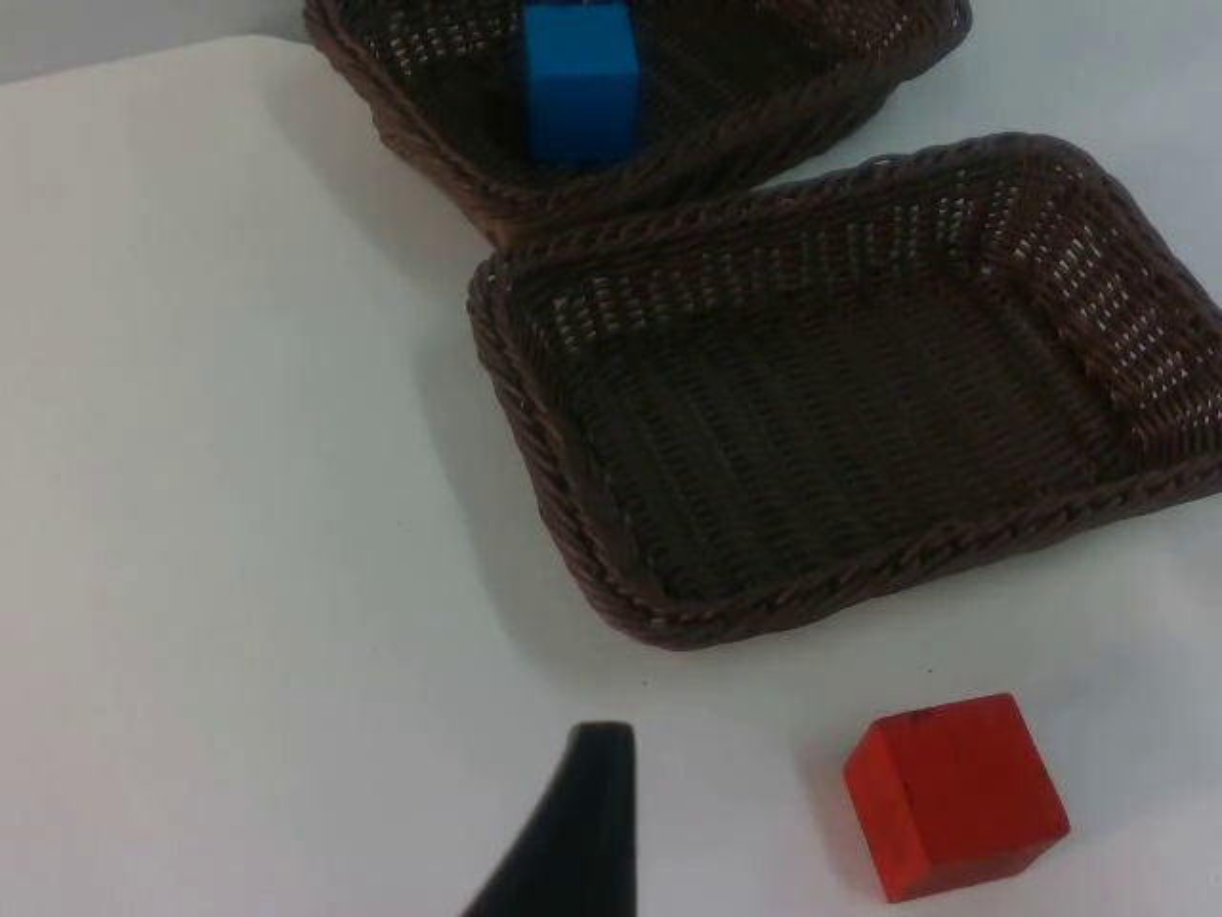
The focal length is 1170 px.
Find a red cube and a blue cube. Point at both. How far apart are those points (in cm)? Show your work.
Red cube: at (957, 803), depth ≈ 37.4 cm
Blue cube: at (583, 67), depth ≈ 53.4 cm
Offset in the image plane ≈ 31.5 cm
Depth offset = 53.4 − 37.4 = 16.0 cm
Total distance = √(offset in the image plane² + depth offset²) = √(31.5² + 16.0²) = 35.3 cm
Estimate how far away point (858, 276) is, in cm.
53.8
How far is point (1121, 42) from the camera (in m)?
0.69
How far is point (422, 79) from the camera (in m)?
0.60
